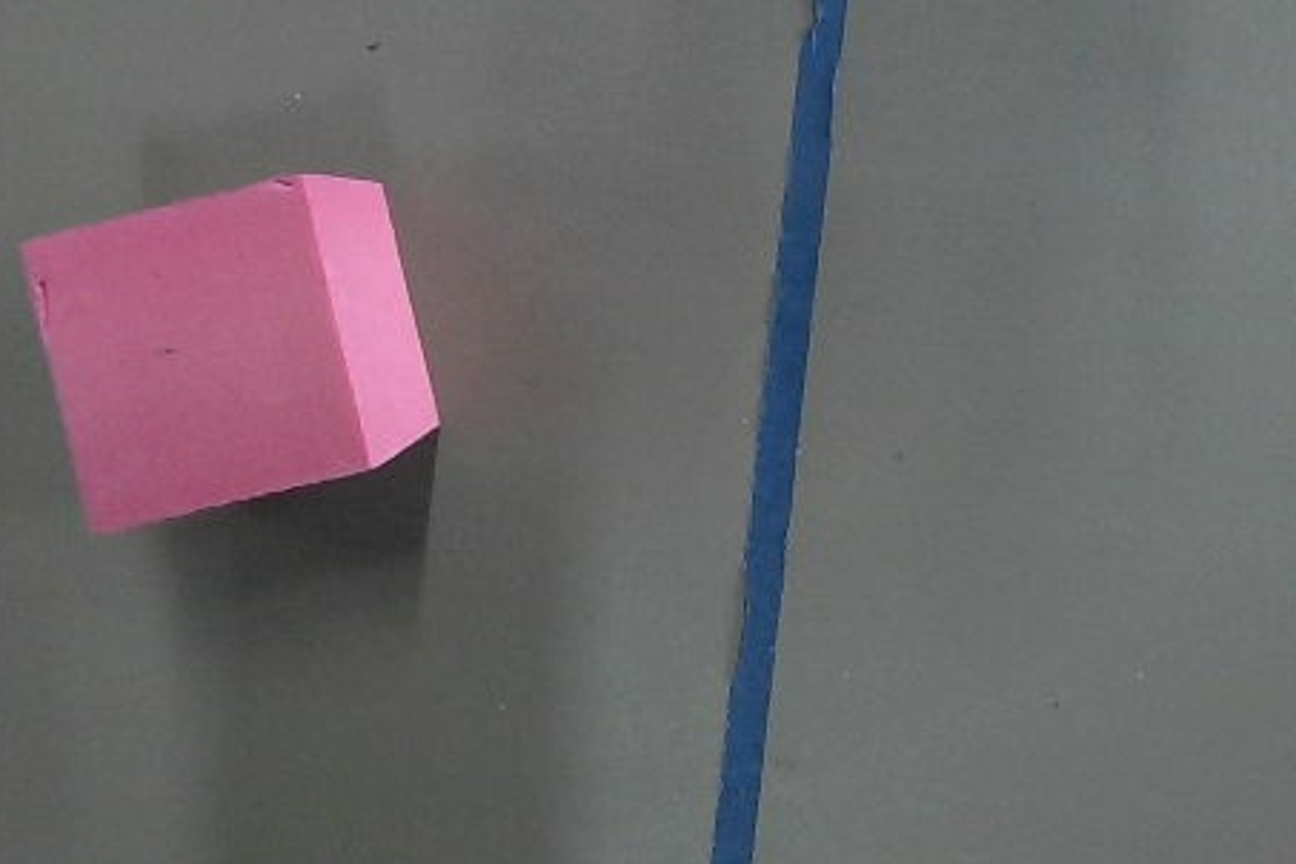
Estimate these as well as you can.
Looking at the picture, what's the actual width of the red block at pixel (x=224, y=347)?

7.9 cm

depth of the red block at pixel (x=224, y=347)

26.7 cm

